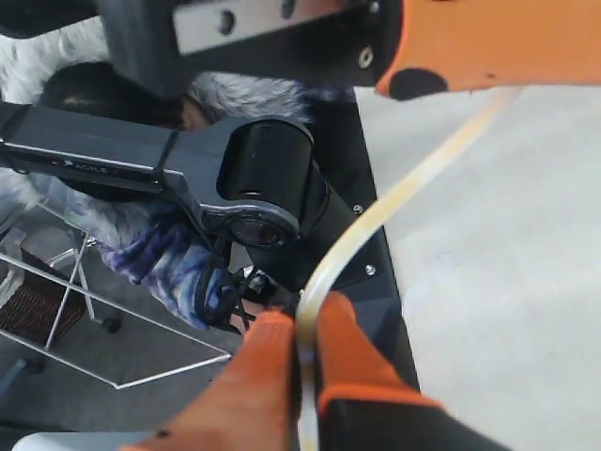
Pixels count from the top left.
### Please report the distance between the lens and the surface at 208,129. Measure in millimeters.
That's 375mm.

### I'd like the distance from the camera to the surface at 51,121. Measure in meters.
Depth: 0.377m.

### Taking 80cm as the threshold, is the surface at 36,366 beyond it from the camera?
yes

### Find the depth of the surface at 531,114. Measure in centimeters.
It's 44.7cm away.

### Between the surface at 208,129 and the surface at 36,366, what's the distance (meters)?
I'd say 1.947m.

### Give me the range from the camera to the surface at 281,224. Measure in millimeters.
The camera is 344mm from the surface at 281,224.

